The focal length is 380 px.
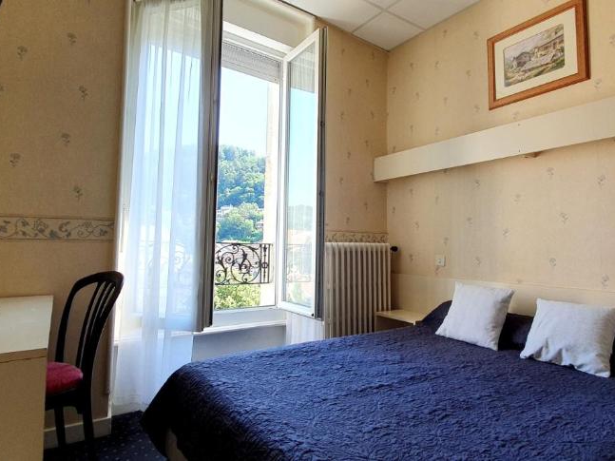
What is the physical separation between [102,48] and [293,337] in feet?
7.59

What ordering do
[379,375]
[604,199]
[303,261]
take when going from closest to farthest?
[379,375], [604,199], [303,261]

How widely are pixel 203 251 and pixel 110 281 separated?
478mm

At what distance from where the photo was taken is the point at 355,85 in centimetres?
339

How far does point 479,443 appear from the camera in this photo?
1076 mm

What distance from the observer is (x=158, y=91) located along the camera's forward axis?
2.30 m

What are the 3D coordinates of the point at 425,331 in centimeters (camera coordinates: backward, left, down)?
(-248, -78, 66)

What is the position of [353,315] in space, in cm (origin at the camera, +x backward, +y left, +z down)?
(-302, -37, 67)

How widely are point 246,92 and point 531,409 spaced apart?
2.85 metres

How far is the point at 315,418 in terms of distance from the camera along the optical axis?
1246 millimetres

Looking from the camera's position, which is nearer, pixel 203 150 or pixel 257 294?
pixel 203 150

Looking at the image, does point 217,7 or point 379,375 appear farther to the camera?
point 217,7

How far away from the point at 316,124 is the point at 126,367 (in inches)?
75.1

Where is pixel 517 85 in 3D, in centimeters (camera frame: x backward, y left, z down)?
(-252, -142, -98)

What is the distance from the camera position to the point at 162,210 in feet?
7.40

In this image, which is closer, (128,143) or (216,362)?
(216,362)

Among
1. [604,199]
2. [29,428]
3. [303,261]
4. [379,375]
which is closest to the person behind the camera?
[29,428]

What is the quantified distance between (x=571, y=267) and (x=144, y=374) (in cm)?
258

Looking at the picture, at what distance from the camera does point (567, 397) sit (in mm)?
1407

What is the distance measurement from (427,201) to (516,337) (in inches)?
52.5

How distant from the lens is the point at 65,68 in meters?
2.22

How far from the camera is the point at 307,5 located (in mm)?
3003

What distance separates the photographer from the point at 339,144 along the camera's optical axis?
327 cm
